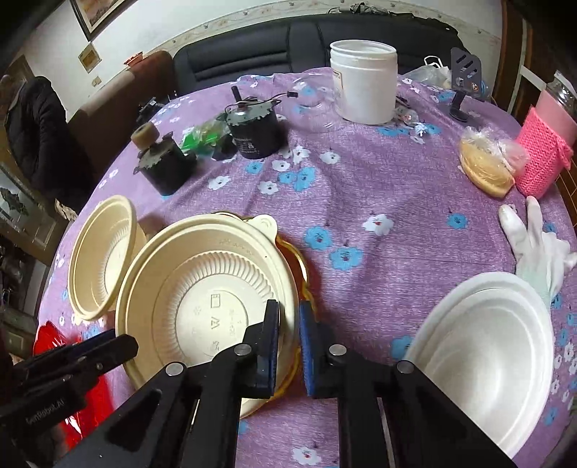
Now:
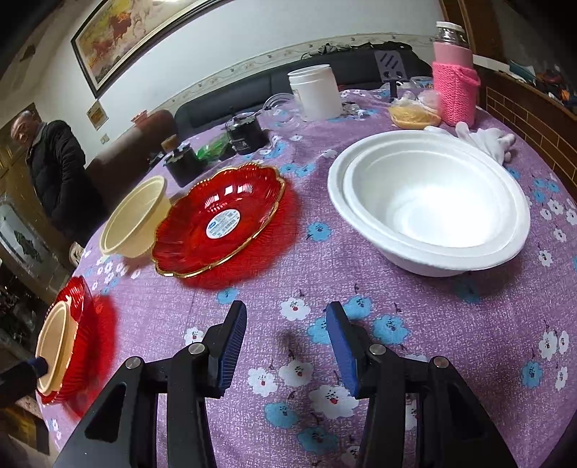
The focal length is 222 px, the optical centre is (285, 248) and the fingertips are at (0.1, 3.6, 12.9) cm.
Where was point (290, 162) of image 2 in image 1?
[321, 224]
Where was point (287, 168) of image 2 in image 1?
[316, 235]
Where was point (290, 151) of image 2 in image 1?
[322, 193]
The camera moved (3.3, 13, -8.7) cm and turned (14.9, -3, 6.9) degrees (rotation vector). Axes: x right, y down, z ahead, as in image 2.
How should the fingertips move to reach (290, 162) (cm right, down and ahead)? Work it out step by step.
In image 1: (321, 224)
Lens distortion: small
Without the rotation = (321, 224) rotated by (-14.9, 3, -6.9) degrees = (334, 277)
Disparity in y = 277 − 162 = 115 px
Pixels from centre = 277 − 248 = 29 px
Depth = (focal length × move down − pixels from centre × move ahead) ÷ disparity = (222 × 13 − 29 × (-8.7)) ÷ 115 = (2886 − (-252.3)) ÷ 115 = 3138.3 ÷ 115 = 27.3 cm
Right of the camera ≈ 0.6 cm
Down from the camera ≈ -11.2 cm
From the fingertips = (right, down, depth) − fingertips = (0.6, -11.2, 27.3) − (0.1, 3.6, 12.9) = (0.5, -14.8, 14.4) cm
Would the fingertips close on that exact spot? no
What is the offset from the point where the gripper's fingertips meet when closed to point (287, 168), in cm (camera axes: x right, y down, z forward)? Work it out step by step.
In image 1: (316, 235)
Lens distortion: small
Without the rotation = (316, 235) rotated by (-14.9, 3, -6.9) degrees = (330, 289)
Disparity in y = 289 − 168 = 121 px
Pixels from centre = 289 − 248 = 41 px
Depth = (focal length × move down − pixels from centre × move ahead) ÷ disparity = (222 × 13 − 41 × (-8.7)) ÷ 121 = (2886 − (-356.7)) ÷ 121 = 3242.7 ÷ 121 = 26.8 cm
Right of the camera ≈ 0.2 cm
Down from the camera ≈ -10.2 cm
From the fingertips = (right, down, depth) − fingertips = (0.2, -10.2, 26.8) − (0.1, 3.6, 12.9) = (0.1, -13.8, 13.9) cm
Would the fingertips close on that exact spot? no
